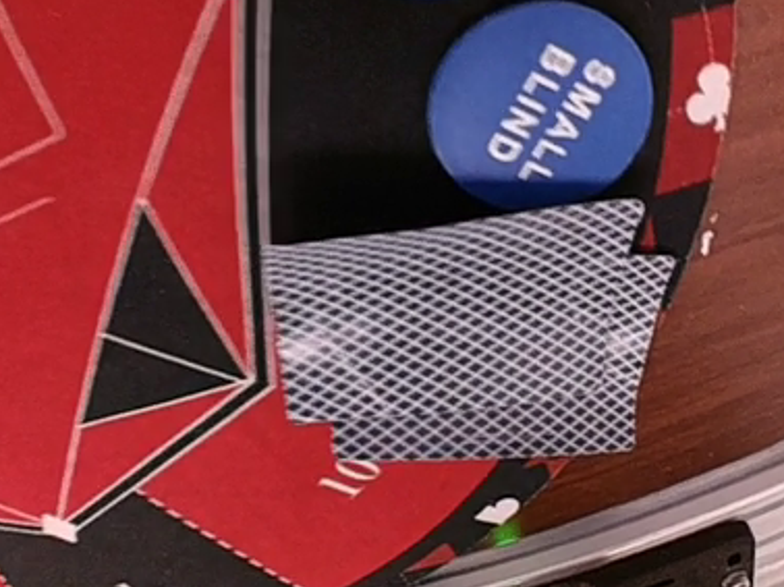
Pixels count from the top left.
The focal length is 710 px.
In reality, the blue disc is 4.9 cm wide.
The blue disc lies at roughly 14.5 cm from the camera.
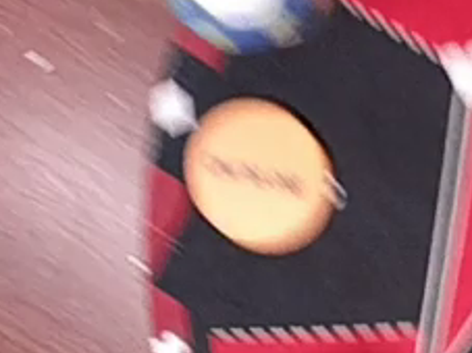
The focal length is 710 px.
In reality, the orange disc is 5.6 cm wide.
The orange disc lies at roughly 23.9 cm from the camera.
